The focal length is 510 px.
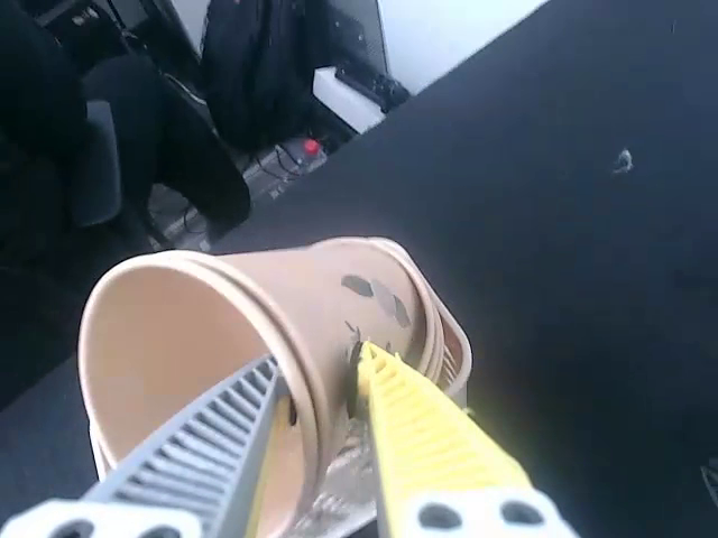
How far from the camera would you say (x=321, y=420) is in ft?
0.40

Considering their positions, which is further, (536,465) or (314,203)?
(314,203)

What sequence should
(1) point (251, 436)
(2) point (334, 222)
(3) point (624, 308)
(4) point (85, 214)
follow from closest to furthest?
(1) point (251, 436) < (3) point (624, 308) < (2) point (334, 222) < (4) point (85, 214)

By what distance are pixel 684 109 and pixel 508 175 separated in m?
0.14

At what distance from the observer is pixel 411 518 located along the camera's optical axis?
7.4 cm

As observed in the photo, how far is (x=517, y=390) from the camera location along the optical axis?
332 mm

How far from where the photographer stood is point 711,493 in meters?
0.28

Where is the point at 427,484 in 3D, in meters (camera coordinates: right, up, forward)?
(0.013, -0.036, 0.082)

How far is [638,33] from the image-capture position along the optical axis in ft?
1.44

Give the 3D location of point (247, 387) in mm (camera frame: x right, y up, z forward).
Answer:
(-21, -26, 107)

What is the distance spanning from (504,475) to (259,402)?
4.9 centimetres

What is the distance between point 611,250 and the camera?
0.36 m

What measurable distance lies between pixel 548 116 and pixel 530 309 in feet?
0.57

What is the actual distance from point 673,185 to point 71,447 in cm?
48.3

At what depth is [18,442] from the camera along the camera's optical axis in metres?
0.39

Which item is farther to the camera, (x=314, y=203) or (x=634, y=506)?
(x=314, y=203)

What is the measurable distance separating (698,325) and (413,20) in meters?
0.74

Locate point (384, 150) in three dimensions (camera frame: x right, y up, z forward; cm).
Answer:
(3.3, 9.9, 45.0)

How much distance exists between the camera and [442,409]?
101 mm

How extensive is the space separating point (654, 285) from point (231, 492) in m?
0.35

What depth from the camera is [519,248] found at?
1.235 feet

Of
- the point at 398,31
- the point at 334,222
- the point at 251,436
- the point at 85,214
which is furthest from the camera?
the point at 398,31

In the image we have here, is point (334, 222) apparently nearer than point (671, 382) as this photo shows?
No
